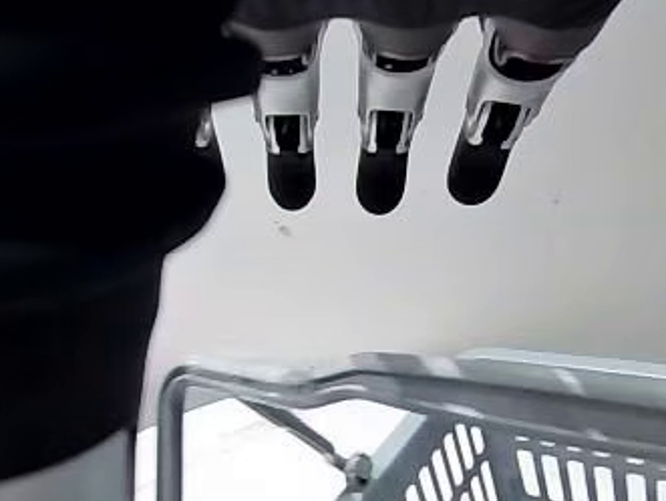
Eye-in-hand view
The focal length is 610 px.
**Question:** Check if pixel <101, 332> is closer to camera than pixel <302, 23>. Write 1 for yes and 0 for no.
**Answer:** 1

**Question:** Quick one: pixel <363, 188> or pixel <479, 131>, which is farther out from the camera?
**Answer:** Pixel <363, 188>.

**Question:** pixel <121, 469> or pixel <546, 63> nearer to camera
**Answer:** Pixel <121, 469>.

